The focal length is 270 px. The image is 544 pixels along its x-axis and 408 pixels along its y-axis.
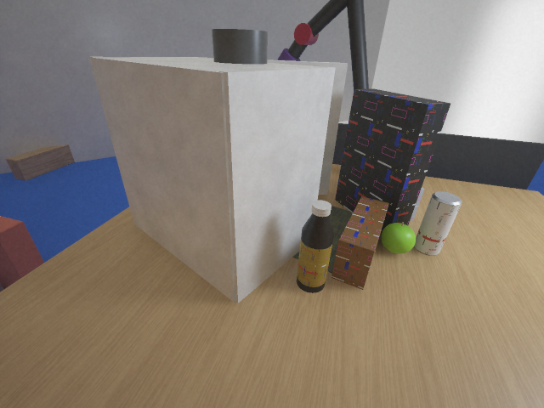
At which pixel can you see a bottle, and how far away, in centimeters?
(315, 248), 43.1 centimeters

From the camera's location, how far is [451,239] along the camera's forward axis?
63.7cm

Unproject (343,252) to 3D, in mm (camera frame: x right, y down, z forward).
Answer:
(127, 87, 474)

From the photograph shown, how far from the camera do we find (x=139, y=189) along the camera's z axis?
543 millimetres

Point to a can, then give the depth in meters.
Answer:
[437,223], 0.541 meters

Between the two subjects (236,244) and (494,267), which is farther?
(494,267)

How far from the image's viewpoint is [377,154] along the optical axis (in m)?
0.604

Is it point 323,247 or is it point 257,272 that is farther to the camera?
point 257,272

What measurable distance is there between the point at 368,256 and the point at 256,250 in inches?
7.48

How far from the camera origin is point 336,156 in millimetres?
1097

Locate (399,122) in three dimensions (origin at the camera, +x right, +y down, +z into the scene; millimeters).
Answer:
(256, -163, 536)

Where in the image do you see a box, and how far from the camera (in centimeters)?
(388, 150), 57.4 centimeters

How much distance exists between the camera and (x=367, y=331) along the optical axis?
1.374ft

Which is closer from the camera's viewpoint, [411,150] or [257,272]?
[257,272]

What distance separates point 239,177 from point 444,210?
42.2 cm

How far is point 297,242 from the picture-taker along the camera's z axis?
1.819ft

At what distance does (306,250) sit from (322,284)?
0.084 meters

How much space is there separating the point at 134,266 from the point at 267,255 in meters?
0.267

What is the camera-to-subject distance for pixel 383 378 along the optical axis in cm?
35.9

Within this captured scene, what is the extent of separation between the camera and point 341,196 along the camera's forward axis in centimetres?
75.5
